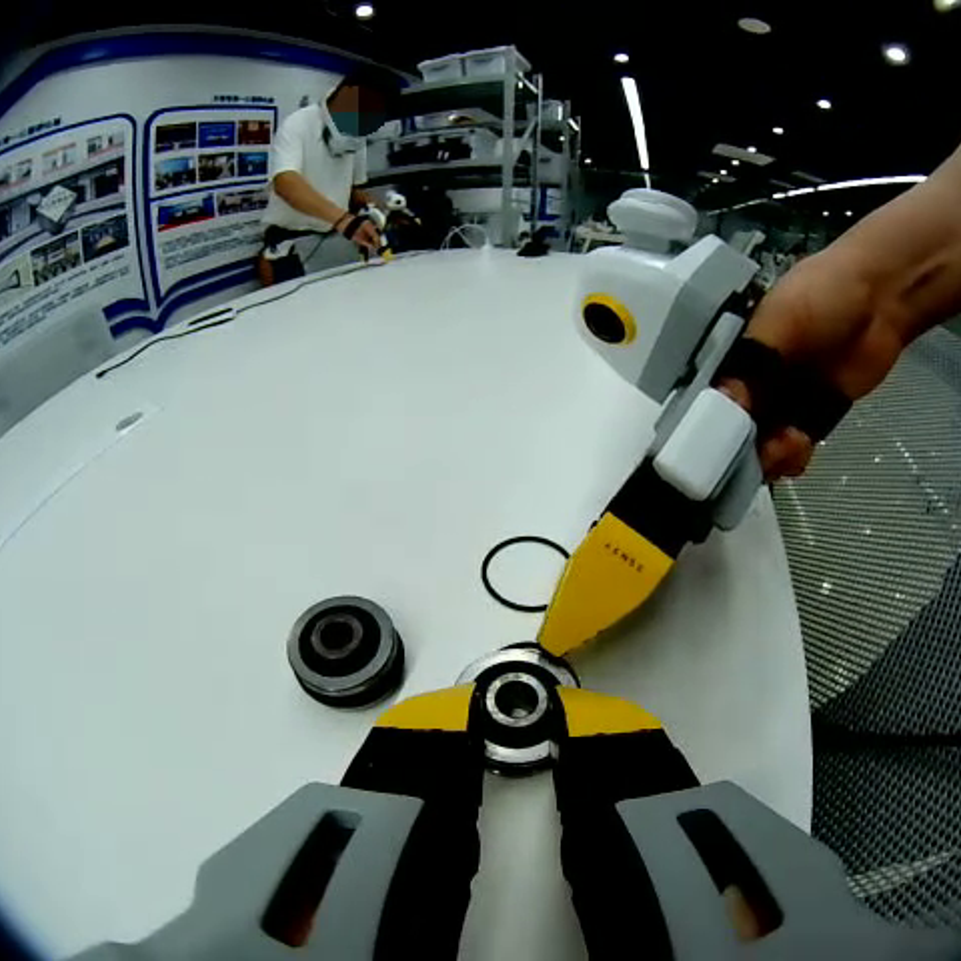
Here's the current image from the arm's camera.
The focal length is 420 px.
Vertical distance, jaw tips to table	0.025 metres
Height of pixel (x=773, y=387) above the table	0.094 metres
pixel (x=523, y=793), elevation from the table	0.000 metres
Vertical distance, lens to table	0.142 metres
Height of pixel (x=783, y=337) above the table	0.110 metres
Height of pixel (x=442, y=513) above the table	0.000 metres
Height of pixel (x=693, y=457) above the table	0.079 metres
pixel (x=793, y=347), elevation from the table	0.108 metres
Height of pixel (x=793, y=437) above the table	0.075 metres
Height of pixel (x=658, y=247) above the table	0.133 metres
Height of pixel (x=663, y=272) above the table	0.125 metres
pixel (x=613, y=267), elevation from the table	0.123 metres
